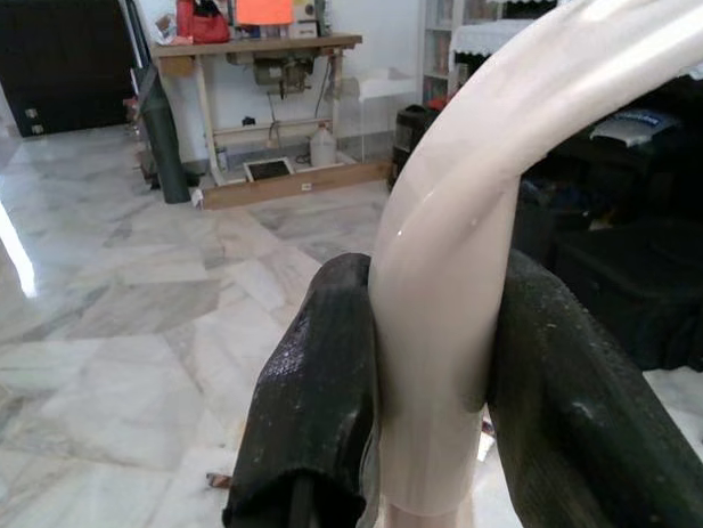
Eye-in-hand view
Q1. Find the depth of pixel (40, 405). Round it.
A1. Around 116 cm.

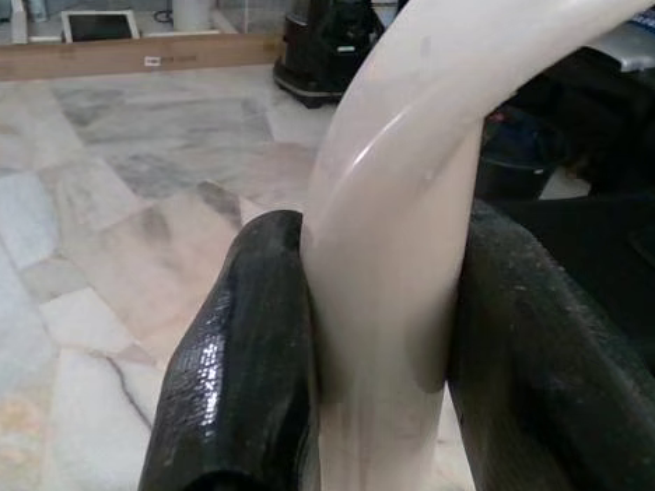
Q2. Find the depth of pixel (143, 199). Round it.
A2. Around 132 cm.

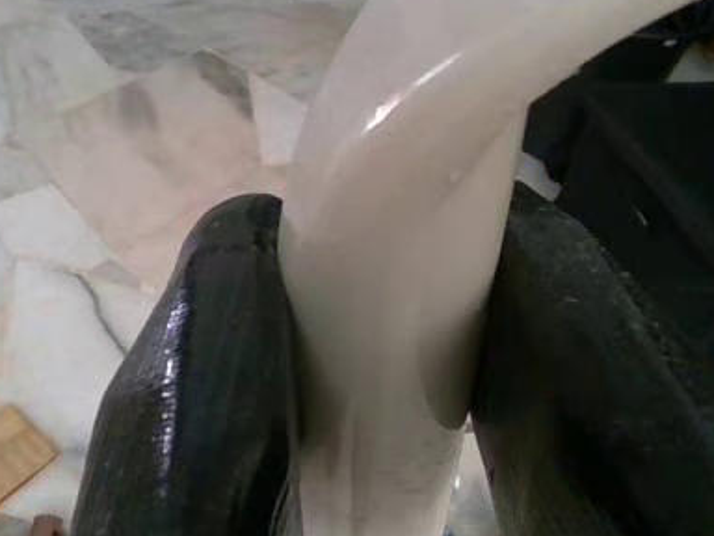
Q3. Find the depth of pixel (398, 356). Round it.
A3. Around 7 cm.

